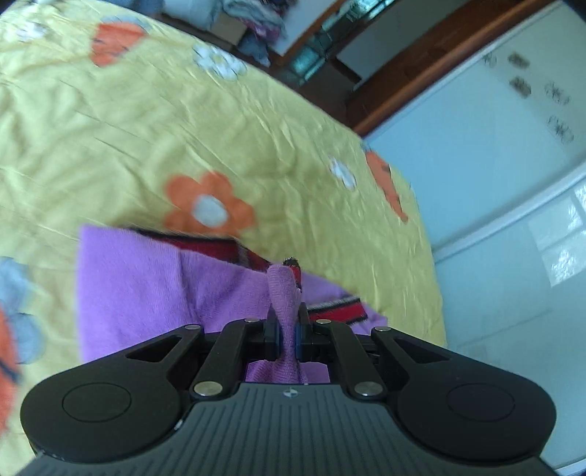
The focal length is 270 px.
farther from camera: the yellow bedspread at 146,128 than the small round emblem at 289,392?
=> yep
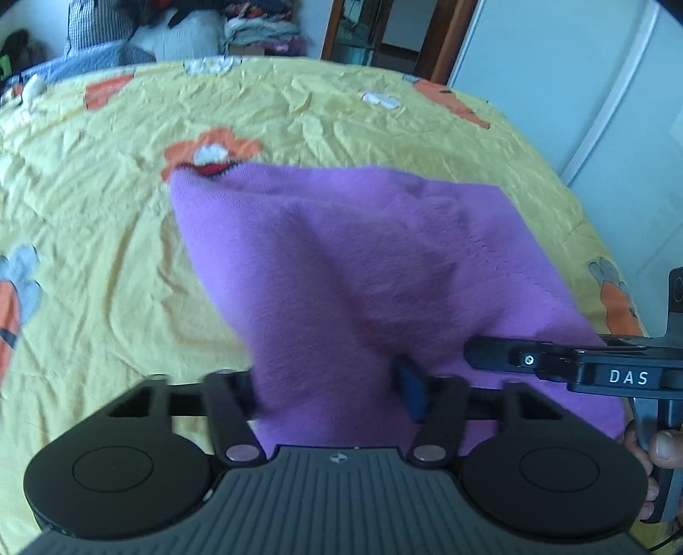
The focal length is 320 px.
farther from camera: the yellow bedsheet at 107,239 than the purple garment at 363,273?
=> yep
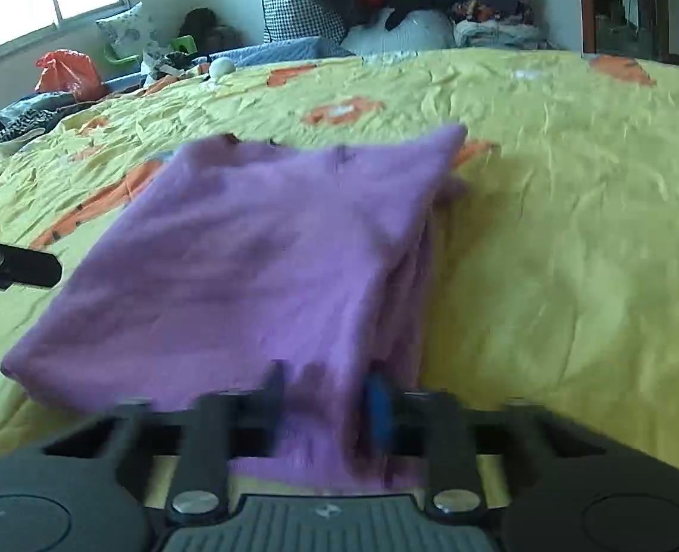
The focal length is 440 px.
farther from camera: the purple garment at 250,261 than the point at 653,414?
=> yep
